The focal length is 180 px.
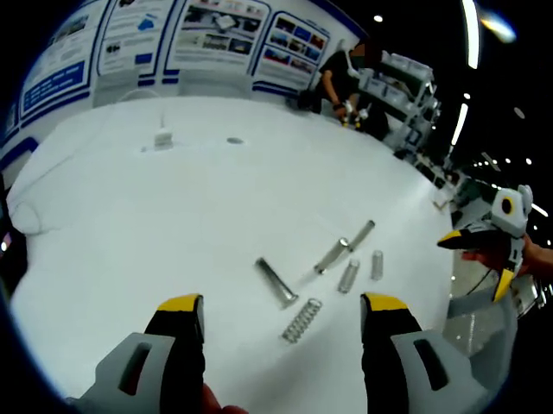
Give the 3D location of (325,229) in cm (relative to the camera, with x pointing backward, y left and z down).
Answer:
(-27.3, -7.0, 2.8)

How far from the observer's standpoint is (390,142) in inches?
74.67

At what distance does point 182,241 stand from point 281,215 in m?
0.14

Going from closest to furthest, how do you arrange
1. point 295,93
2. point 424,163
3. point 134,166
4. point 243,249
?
point 243,249 < point 134,166 < point 295,93 < point 424,163

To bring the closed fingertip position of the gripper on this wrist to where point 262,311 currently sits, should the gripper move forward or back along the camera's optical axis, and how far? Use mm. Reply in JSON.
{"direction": "forward", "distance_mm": 40}

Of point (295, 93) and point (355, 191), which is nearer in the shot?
point (355, 191)

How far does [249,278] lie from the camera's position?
0.18 meters

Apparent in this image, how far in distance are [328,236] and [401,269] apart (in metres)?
0.15

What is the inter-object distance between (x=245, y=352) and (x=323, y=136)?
2.489ft

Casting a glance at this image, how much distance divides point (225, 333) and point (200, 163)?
0.894 feet

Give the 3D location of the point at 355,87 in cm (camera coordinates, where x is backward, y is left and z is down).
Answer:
(-118.5, -63.9, -104.1)

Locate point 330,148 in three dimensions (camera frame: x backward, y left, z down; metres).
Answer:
(-0.607, -0.181, -0.222)

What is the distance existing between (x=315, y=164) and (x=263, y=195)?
219 mm

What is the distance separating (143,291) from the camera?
12.5 centimetres

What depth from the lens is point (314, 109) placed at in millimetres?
1292

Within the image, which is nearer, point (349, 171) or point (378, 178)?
point (349, 171)

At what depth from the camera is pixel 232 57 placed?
140.3 centimetres

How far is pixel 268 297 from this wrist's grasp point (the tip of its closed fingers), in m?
0.06

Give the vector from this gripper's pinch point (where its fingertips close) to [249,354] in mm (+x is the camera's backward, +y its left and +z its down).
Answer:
(-5, 29, 64)

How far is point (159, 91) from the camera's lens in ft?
4.11

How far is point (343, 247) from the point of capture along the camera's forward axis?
17.8 centimetres

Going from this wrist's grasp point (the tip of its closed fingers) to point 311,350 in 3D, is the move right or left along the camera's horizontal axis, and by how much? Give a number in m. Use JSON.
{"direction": "right", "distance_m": 0.027}

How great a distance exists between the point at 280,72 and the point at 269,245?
7.947ft

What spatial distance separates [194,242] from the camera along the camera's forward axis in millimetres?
187

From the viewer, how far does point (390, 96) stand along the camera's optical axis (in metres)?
1.73

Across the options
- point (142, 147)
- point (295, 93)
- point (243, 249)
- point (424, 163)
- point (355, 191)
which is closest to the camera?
point (243, 249)

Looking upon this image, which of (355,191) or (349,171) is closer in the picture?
(355,191)
